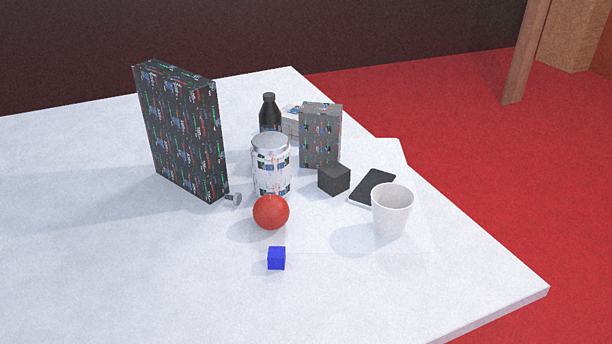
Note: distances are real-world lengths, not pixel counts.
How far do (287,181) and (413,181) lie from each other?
1.003ft

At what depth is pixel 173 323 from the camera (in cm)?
73.7

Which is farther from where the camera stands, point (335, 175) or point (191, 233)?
point (335, 175)

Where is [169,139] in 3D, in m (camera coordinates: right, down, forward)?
(-0.300, -0.071, 0.979)

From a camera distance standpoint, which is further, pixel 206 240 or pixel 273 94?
pixel 273 94

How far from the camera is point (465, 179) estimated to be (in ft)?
7.664

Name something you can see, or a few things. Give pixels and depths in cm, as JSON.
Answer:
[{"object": "jar", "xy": [271, 164], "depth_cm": 94.0}, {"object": "cup", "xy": [389, 218], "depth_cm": 85.5}, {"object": "bolt", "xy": [234, 198], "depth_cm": 97.4}, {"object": "cube", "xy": [276, 258], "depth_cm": 81.7}]

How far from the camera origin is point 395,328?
0.728 meters

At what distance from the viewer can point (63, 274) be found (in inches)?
32.53

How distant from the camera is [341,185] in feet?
3.327

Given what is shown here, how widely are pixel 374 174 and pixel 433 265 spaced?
0.298 m

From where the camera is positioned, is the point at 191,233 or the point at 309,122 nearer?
the point at 191,233

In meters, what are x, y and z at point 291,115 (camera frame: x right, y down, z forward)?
(-0.038, -0.154, 1.208)

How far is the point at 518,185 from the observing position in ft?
7.497

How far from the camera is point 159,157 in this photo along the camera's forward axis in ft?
3.439

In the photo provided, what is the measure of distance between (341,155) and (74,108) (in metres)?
0.857

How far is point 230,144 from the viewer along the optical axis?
3.961 ft

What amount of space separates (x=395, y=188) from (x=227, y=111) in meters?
0.658
